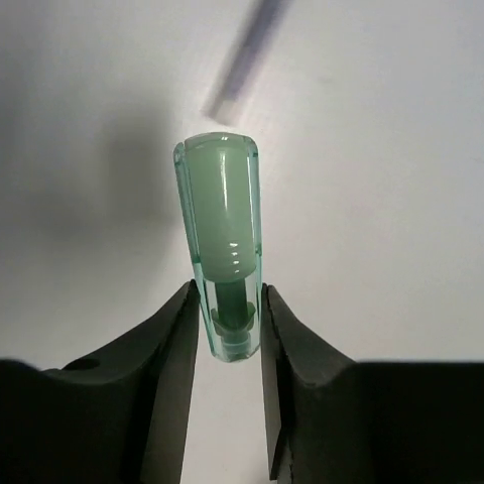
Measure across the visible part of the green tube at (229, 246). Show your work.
Physical size ≈ 2.5 cm
Opposite edges: (189, 248), (260, 245)
Size in pixels = √((260 − 189)² + (248 − 245)²) = 71 px
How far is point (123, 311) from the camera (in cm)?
24.0
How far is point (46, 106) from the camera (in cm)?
19.2
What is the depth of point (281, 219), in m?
0.25
